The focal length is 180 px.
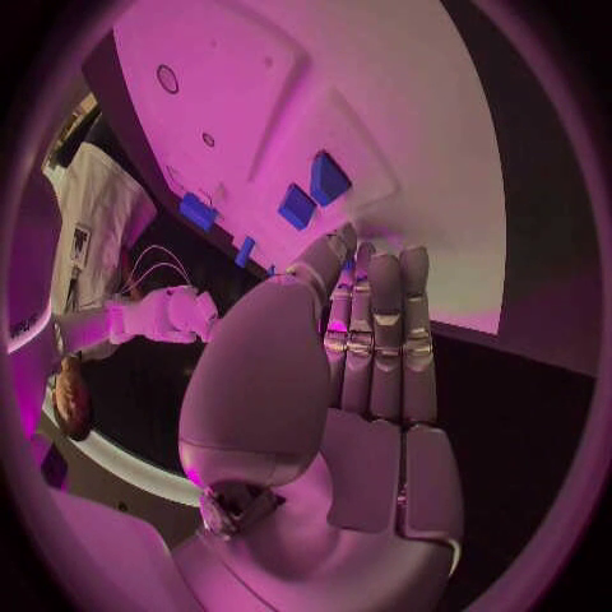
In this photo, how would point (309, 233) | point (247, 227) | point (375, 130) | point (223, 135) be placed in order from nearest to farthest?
1. point (375, 130)
2. point (223, 135)
3. point (309, 233)
4. point (247, 227)

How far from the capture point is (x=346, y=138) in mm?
65

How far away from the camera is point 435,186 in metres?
0.064

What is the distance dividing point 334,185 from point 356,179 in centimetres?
1.3

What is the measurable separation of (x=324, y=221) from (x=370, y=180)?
57 millimetres

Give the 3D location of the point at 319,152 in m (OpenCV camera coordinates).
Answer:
(0.006, -0.064, 0.077)

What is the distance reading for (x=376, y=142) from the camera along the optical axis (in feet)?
0.207

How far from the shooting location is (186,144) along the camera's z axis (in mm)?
111

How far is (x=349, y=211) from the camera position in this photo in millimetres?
103

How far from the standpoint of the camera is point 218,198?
19.4 centimetres

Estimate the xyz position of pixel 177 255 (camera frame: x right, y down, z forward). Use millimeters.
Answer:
(-449, -139, 492)

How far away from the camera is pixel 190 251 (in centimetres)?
52.6

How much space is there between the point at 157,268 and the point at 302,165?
61.5cm

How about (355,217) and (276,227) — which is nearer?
(355,217)

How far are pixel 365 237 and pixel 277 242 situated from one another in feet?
0.446

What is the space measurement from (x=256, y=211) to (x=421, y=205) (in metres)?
0.162

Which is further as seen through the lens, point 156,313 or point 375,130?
point 156,313

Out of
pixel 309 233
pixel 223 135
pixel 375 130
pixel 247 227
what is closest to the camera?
pixel 375 130

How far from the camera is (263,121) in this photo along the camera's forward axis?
0.235 ft

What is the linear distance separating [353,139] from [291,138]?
3.7cm

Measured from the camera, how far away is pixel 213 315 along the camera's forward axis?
33.8cm

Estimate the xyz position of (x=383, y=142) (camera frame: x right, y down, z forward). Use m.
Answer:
(0.035, -0.061, 0.061)
